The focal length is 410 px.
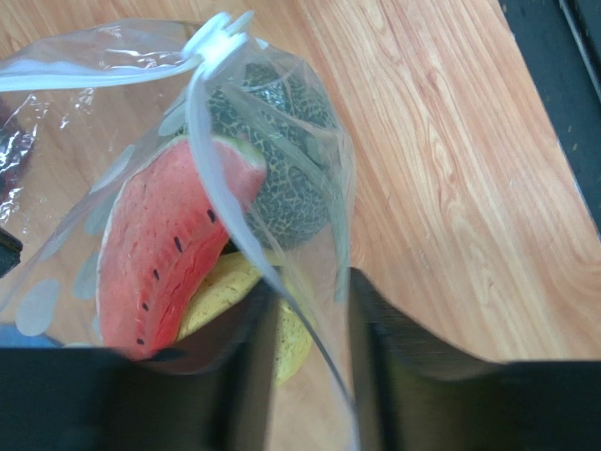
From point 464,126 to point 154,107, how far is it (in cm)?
25.2

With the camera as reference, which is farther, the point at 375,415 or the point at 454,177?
the point at 454,177

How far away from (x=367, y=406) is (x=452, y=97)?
259 mm

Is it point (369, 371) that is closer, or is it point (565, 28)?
point (369, 371)

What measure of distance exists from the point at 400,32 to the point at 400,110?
0.178 feet

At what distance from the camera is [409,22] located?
0.933ft

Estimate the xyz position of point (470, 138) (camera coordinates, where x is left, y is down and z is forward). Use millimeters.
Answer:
(-123, -63, 290)

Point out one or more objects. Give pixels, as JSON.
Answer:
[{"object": "watermelon slice", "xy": [150, 249]}, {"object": "netted green squash", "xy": [291, 192]}, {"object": "yellow fruit", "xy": [225, 292]}]

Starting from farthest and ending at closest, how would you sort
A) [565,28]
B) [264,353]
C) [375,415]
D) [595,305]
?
[595,305], [565,28], [264,353], [375,415]

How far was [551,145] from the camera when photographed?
0.276 metres

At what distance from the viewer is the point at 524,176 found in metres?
0.285

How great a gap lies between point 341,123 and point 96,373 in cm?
29.5

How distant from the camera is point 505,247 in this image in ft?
0.980

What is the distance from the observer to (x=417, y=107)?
295 millimetres

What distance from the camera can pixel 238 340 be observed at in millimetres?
84

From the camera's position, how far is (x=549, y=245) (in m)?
0.290

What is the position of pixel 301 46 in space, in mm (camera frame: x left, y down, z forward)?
(-1, -135, 308)

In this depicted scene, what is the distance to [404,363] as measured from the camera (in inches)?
2.69
